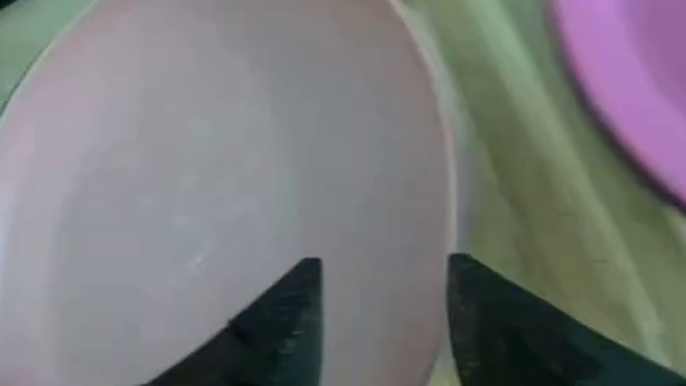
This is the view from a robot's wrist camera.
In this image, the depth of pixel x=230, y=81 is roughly 199 millimeters.
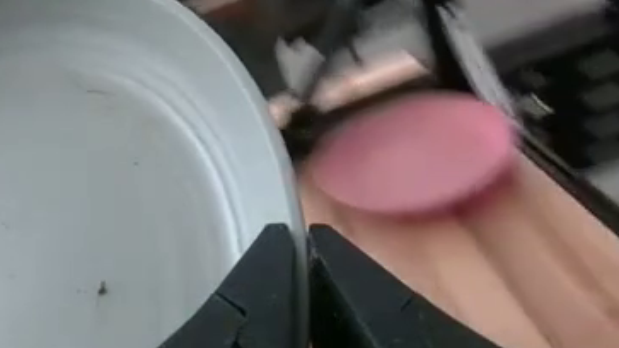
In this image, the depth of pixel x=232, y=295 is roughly 74 millimeters.
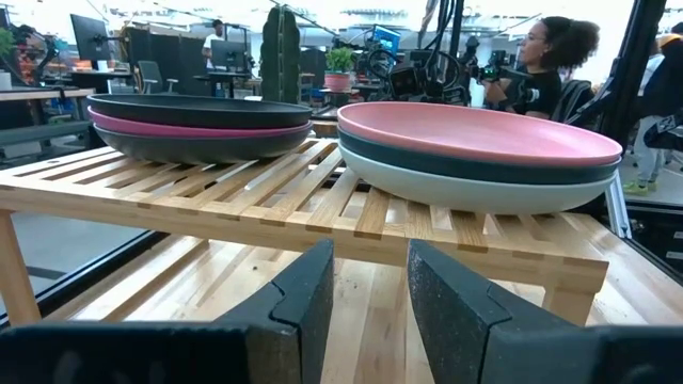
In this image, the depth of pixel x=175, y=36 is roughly 4782 millimeters.
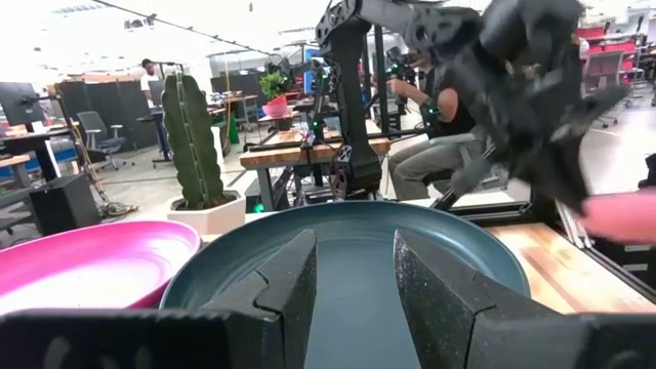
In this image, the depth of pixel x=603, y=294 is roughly 443 millimeters.
